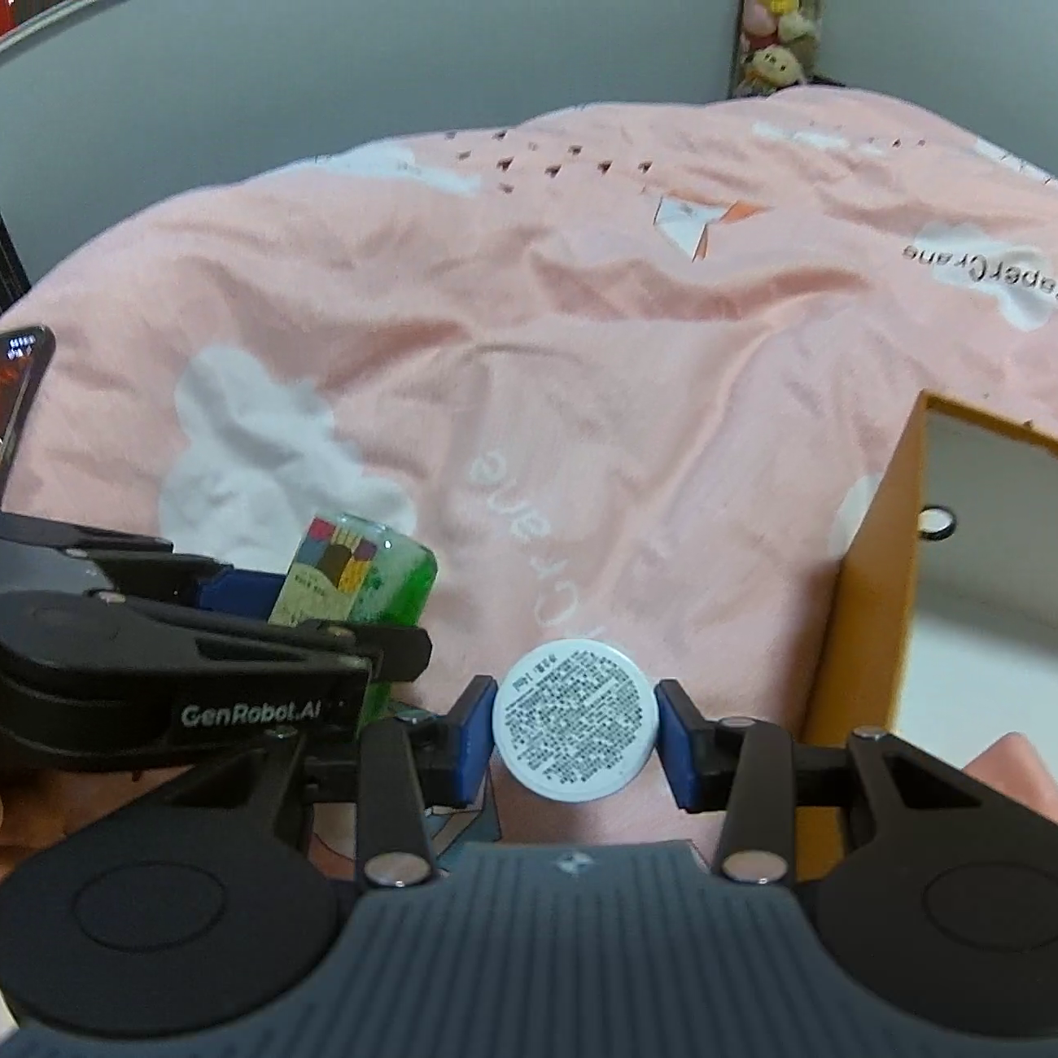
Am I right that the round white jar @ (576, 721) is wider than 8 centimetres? No.
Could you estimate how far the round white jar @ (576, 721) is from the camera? 12.2 centimetres.
